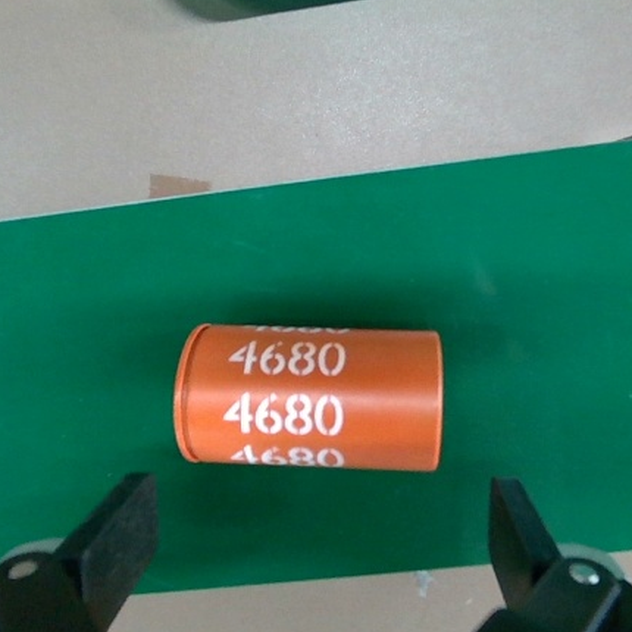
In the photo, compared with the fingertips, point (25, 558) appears lower.
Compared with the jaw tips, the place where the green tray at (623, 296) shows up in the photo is higher.
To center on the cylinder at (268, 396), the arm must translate left.
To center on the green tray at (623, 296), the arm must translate right.
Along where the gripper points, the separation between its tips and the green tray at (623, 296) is 3.8 cm.
